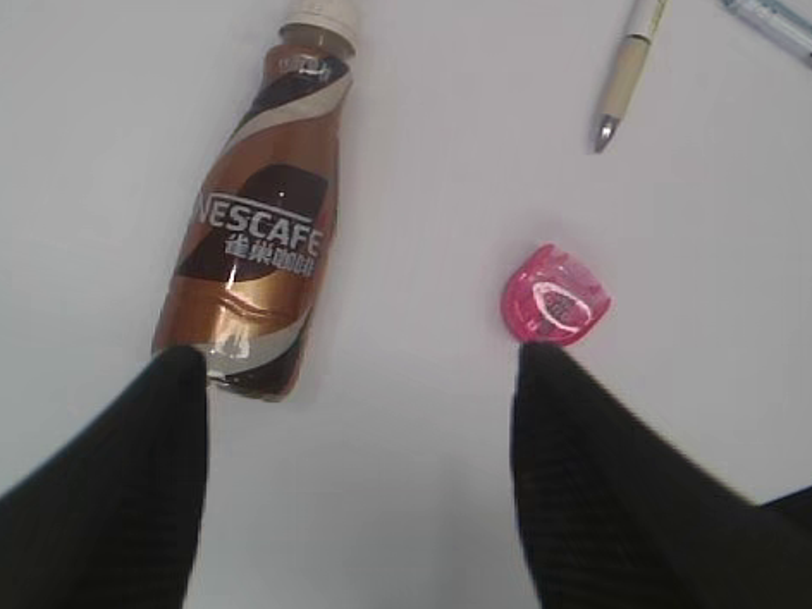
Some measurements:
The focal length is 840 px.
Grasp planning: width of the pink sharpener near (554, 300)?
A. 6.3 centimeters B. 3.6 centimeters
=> B. 3.6 centimeters
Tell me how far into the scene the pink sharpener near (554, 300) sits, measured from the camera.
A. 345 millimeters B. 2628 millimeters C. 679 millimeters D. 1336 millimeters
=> A. 345 millimeters
